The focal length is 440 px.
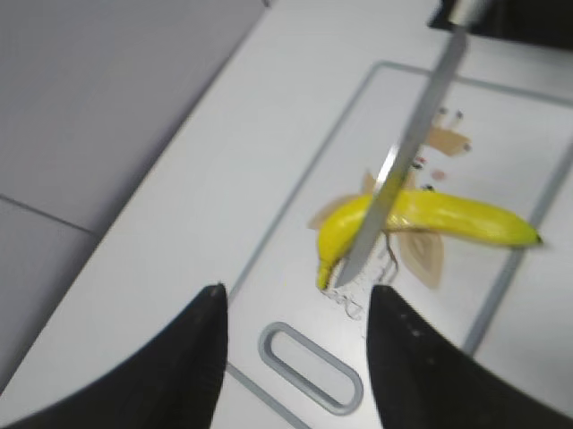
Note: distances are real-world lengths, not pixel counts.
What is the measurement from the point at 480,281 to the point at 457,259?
2.4cm

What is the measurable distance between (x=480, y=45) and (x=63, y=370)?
0.570m

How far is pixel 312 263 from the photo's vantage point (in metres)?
0.416

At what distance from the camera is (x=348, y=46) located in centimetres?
47.1

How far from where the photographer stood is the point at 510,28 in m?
0.397

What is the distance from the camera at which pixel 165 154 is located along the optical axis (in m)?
0.550

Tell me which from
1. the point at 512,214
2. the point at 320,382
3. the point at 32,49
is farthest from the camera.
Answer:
the point at 32,49

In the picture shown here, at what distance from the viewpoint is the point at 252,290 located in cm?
43.7

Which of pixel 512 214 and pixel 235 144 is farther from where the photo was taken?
pixel 235 144

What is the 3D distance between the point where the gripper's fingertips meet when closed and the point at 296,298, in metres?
0.299

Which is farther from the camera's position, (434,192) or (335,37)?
(335,37)

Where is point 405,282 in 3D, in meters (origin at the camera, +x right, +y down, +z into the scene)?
(0.099, 0.069, 0.373)

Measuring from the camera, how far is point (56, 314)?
0.551 meters

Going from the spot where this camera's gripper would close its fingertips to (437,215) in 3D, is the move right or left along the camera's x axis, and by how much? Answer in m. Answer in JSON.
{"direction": "right", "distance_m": 0.117}

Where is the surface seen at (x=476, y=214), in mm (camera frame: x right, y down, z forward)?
(144, 9, 338)

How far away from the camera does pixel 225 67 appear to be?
0.546 metres

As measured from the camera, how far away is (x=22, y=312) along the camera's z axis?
57.2 cm

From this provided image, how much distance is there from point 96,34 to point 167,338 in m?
0.501

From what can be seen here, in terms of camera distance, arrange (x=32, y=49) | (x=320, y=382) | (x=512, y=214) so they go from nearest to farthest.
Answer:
1. (x=512, y=214)
2. (x=320, y=382)
3. (x=32, y=49)

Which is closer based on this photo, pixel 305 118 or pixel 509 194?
pixel 509 194

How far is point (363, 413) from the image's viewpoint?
360 mm

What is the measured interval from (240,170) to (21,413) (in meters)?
0.432

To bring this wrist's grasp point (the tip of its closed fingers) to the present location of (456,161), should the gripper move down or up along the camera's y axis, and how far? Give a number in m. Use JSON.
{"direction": "up", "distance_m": 0.068}

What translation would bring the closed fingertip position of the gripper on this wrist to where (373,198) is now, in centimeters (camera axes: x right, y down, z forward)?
(7.2, -3.5, 26.4)

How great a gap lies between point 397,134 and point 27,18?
38.4cm

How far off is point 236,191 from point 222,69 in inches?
6.80

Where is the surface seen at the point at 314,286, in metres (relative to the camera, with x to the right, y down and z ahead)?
(0.024, 0.079, 0.409)
